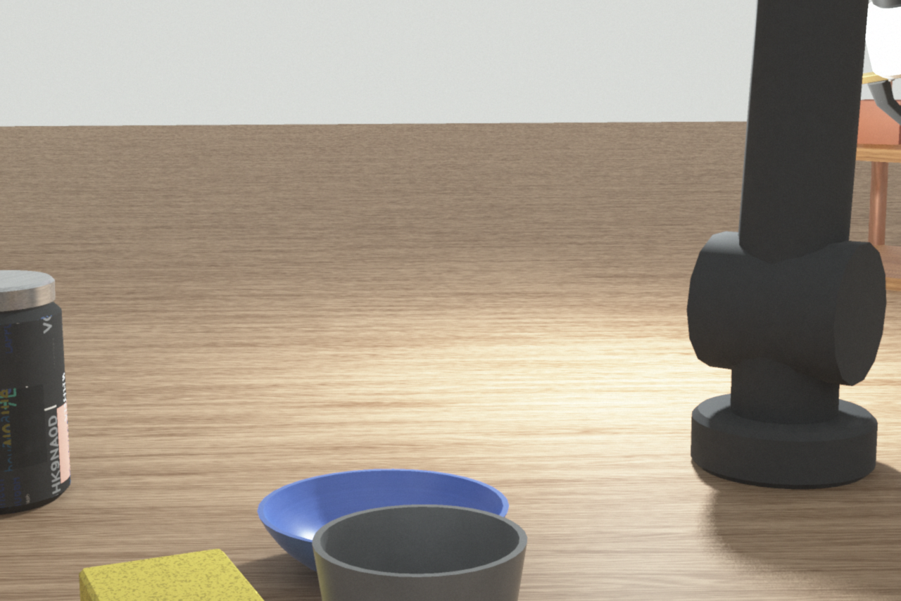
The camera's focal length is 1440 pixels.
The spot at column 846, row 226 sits 88.2 cm from the camera.
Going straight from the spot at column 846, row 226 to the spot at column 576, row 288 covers 72.3 cm.
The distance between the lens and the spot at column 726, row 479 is 88.8 cm.
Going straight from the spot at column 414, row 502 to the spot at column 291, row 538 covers 11.4 cm.
